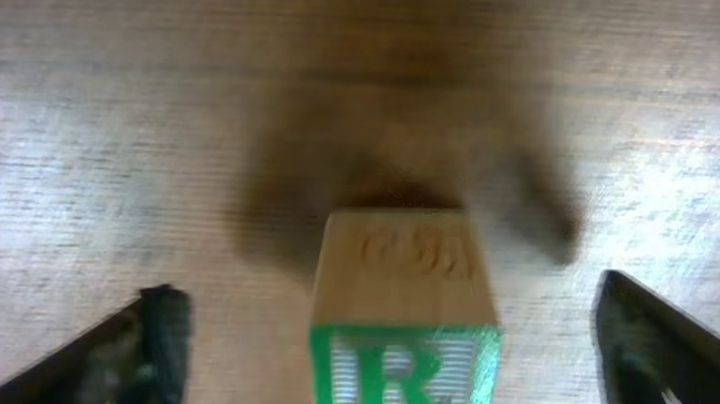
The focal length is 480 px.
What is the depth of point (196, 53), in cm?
8.6
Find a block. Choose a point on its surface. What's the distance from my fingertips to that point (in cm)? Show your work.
Where the fingertips would meet: pixel (372, 309), depth ≈ 9.5 cm
Block: pixel (403, 316), depth ≈ 7.5 cm
Ahead = object depth - fingertip depth = 7.5 - 9.5 = -2.0 cm
Right of the fingertips ≈ 0.5 cm
Down from the fingertips ≈ -0.6 cm
Total distance = √(ahead² + right² + down²) = √((-2.0)² + 0.5² + (-0.6)²) = 2.1 cm
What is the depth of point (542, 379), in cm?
12.1
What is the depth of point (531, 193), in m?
0.097
